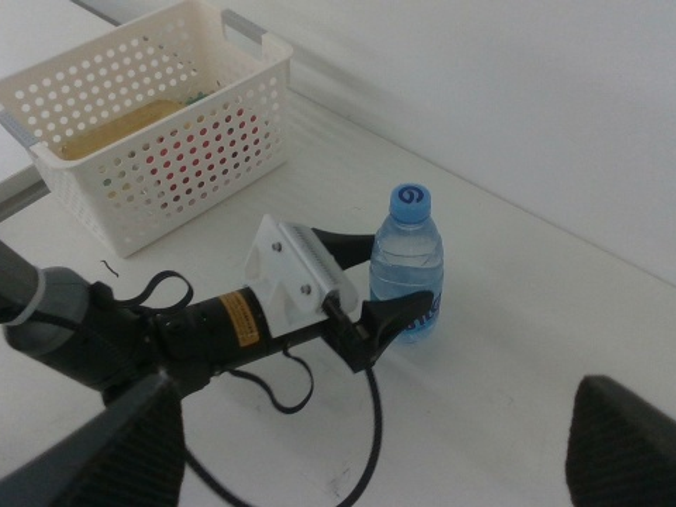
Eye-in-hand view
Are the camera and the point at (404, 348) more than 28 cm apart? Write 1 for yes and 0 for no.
1
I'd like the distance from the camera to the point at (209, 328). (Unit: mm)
431 mm.
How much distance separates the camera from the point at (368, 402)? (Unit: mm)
547 mm.
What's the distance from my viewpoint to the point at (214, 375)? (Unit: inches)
17.4 in.
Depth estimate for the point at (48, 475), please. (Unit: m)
0.082 m.
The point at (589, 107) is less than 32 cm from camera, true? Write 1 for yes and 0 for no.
0
